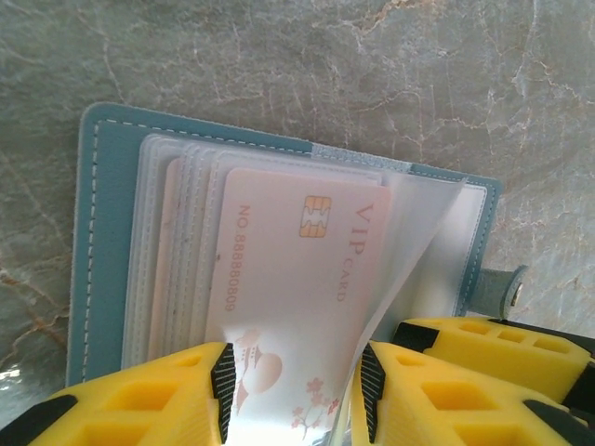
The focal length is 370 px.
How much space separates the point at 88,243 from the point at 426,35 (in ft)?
0.399

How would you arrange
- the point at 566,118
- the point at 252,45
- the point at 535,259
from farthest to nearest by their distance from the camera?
the point at 535,259 → the point at 566,118 → the point at 252,45

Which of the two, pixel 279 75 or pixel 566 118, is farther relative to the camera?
pixel 566 118

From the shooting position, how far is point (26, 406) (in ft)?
0.284

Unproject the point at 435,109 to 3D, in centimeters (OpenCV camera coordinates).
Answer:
(5.3, -4.3, 13.5)

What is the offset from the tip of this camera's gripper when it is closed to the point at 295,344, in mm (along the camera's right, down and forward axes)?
(-1, 0, 13)

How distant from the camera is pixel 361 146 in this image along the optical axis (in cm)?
12.1

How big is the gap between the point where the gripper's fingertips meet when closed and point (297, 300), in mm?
16

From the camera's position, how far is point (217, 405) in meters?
0.077

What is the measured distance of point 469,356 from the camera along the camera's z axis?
0.427ft

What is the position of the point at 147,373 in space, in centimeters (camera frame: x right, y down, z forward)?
(-2.9, 3.0, 7.2)

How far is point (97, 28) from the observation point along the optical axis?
2.96 inches

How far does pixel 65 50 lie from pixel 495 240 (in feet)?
0.620

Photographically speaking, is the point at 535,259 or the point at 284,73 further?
the point at 535,259

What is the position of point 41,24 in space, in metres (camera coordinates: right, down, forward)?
(-0.049, -0.039, 0.070)

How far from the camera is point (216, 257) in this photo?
8.7cm

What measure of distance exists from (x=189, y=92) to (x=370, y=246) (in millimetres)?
68

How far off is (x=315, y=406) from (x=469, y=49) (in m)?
0.140

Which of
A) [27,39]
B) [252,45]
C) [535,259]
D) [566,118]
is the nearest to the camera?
[27,39]

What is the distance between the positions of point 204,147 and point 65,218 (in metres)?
0.035

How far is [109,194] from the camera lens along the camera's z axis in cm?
8.0

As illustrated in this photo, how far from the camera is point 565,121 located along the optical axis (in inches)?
7.47

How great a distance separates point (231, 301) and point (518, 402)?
0.063 meters

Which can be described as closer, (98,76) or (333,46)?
(98,76)

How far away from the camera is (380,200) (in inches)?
4.46

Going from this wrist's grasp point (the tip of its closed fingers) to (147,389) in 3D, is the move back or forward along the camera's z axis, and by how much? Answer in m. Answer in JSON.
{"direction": "back", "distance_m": 0.023}

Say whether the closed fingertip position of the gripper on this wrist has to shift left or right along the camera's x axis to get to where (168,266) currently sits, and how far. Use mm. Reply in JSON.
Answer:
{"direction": "left", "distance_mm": 30}
